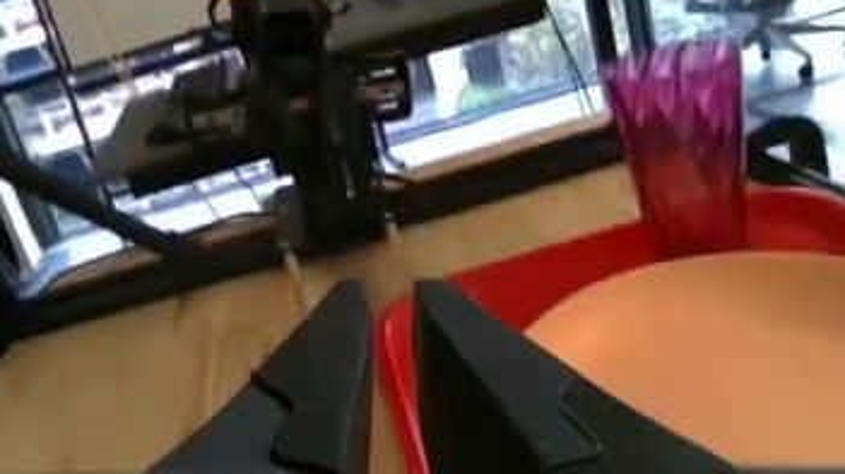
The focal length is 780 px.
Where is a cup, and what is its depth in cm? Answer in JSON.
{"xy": [675, 87], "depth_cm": 54.4}
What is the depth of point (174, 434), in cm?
57.1
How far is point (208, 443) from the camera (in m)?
0.062
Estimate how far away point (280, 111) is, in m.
0.603
